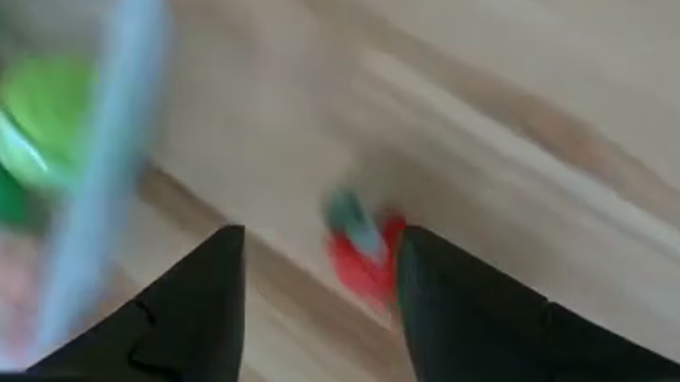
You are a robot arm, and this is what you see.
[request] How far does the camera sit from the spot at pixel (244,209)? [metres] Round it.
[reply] Looks like 0.24 m.
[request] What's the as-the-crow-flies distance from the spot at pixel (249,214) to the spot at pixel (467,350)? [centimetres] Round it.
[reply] It's about 17 cm.
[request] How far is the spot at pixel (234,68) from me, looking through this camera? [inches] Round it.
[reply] Its depth is about 9 in.
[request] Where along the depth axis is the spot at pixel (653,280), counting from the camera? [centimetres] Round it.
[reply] Around 23 cm.
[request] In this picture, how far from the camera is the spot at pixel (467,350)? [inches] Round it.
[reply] That's 3 in.
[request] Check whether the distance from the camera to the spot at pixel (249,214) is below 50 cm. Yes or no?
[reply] Yes
